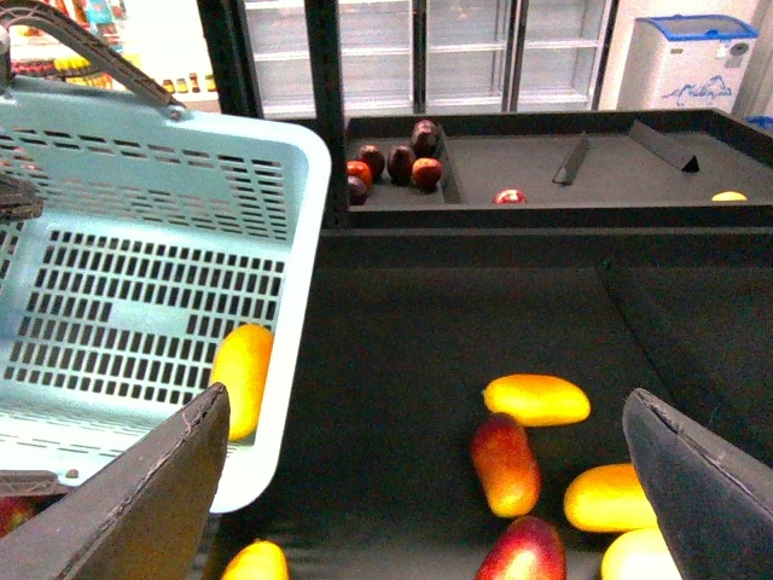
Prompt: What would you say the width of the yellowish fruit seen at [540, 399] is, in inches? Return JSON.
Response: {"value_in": 2.4}

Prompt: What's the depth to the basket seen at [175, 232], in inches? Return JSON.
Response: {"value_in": 21.8}

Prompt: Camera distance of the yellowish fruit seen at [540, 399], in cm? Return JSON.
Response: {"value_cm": 57.2}

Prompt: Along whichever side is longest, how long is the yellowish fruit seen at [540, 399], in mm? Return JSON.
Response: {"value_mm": 124}

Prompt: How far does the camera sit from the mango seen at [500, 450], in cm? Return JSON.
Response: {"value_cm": 50.4}

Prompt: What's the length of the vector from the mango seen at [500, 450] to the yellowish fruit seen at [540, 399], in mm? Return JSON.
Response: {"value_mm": 101}

